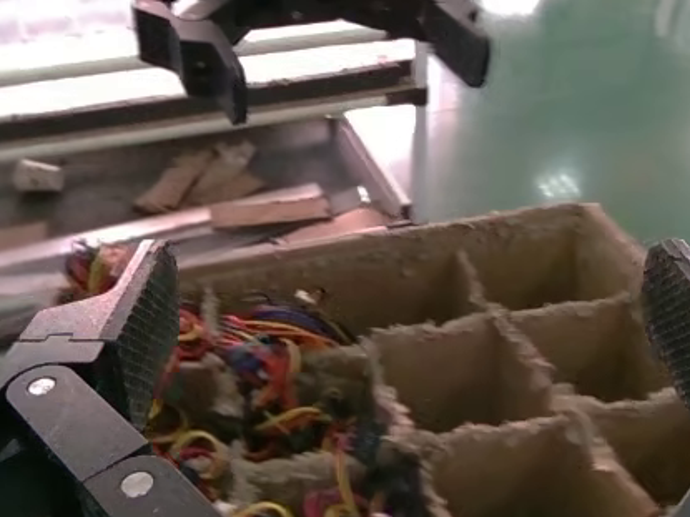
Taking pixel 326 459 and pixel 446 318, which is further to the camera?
pixel 446 318

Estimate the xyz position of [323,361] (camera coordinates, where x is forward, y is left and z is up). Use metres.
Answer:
(0.449, 0.013, -0.063)

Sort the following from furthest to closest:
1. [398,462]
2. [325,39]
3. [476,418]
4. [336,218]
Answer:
[336,218] > [325,39] > [476,418] > [398,462]

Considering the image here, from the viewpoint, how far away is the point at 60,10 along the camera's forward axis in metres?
1.38

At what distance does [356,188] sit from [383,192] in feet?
0.33

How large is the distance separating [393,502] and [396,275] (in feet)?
0.65

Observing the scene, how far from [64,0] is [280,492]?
52.26 inches

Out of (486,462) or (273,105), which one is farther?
(273,105)

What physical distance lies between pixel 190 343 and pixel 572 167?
233.2 centimetres

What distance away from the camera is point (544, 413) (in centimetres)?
42.6

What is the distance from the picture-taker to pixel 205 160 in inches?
69.68

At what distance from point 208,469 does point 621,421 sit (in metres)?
0.23

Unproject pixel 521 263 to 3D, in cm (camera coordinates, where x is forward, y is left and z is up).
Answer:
(54.6, -13.3, -0.3)

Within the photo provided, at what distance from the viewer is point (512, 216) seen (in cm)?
53.2

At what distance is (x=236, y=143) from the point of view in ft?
6.01

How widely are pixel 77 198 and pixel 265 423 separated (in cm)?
134.2

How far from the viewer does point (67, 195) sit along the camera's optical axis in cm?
163.7

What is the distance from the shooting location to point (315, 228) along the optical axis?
1.53m

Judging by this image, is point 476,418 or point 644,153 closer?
point 476,418

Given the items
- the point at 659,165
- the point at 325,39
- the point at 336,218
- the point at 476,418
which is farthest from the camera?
the point at 659,165

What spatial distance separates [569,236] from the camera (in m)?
0.54

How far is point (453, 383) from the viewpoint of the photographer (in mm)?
483

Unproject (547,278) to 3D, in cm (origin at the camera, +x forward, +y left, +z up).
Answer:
(55.3, -15.5, -1.5)
